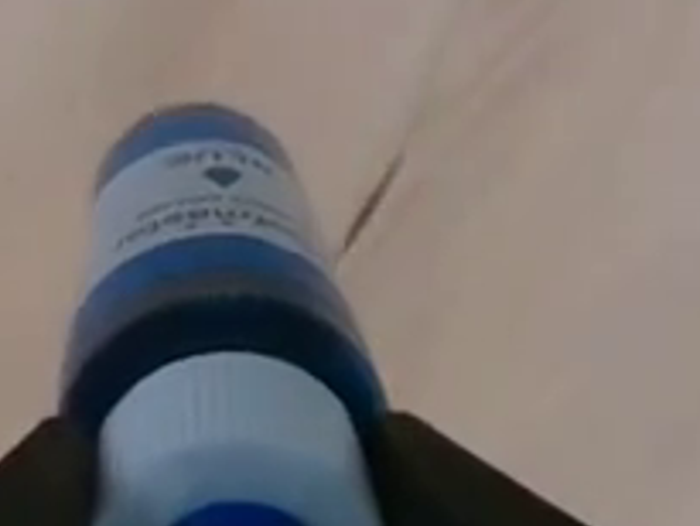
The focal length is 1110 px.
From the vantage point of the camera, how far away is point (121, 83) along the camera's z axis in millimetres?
246

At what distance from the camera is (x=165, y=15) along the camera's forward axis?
24.3cm

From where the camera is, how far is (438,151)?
262 millimetres

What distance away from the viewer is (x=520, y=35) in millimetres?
258

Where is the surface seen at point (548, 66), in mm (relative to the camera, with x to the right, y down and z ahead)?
(42, -44, 261)

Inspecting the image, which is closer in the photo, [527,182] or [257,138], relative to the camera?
[257,138]

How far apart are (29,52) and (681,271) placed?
0.523 ft

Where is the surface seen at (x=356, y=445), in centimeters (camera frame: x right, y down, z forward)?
(0.0, 1.6, 9.7)

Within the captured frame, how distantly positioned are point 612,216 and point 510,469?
2.60 inches

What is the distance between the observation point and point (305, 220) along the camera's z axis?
13.6 centimetres

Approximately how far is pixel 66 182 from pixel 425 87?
84mm

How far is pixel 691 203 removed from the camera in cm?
27.5

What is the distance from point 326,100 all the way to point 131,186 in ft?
0.392

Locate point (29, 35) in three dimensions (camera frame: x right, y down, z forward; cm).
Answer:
(-7.2, -5.1, 23.9)

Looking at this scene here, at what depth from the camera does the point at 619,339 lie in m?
0.281

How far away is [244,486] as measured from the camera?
0.090m

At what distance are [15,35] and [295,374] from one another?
0.168 m

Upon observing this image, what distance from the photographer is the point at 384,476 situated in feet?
0.311

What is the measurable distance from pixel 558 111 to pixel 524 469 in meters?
0.088
